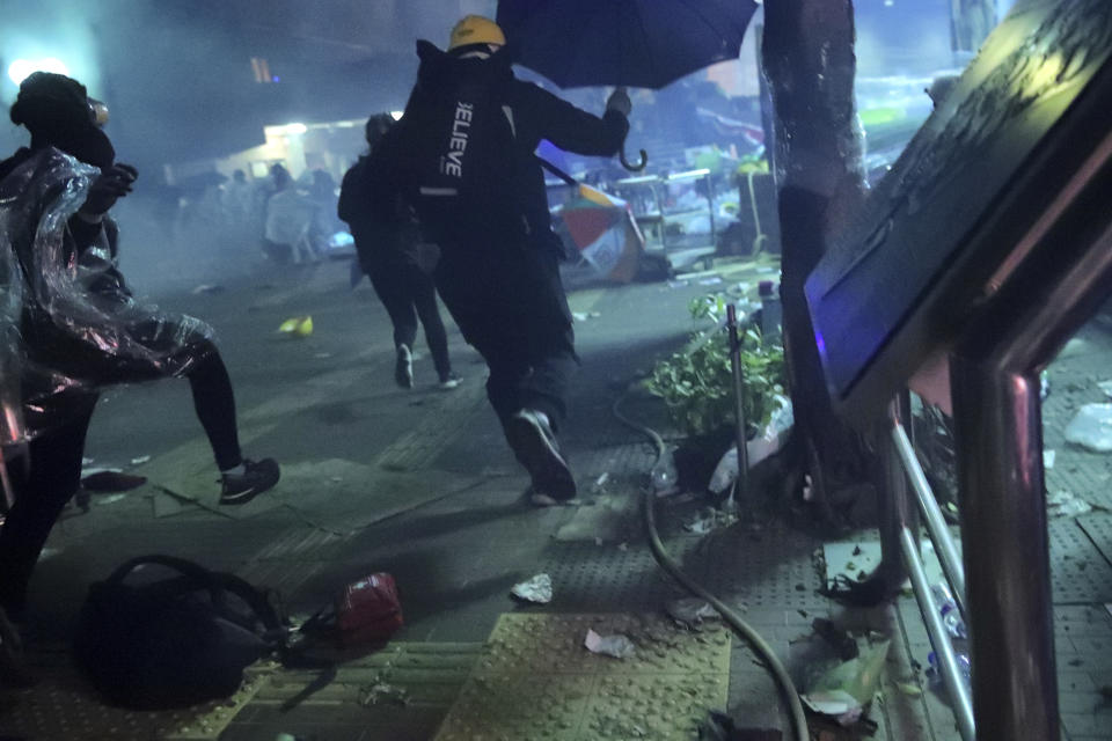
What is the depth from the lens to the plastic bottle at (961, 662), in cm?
278.7
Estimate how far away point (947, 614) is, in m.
2.992
